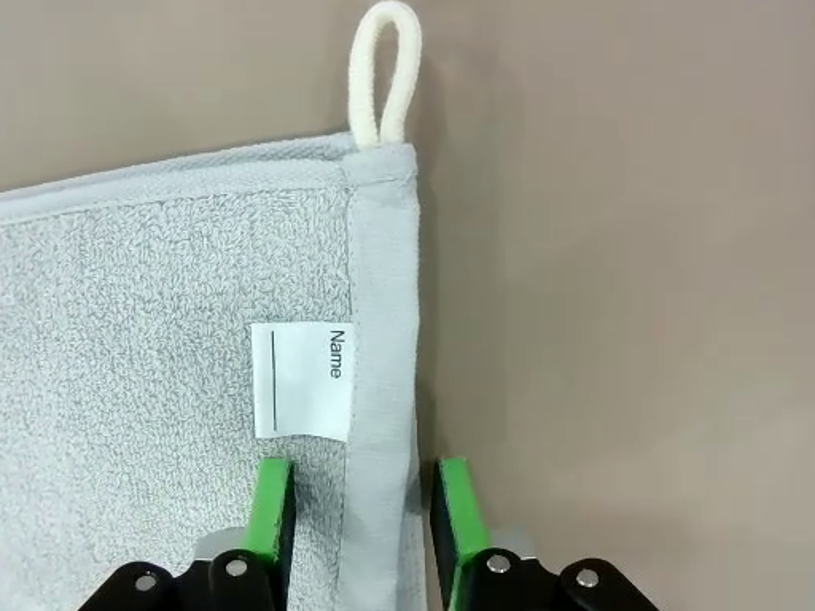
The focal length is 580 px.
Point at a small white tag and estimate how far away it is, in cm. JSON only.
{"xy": [304, 361], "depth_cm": 15.0}
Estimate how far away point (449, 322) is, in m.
0.15
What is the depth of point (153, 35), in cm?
13.8
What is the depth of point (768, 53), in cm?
11.8
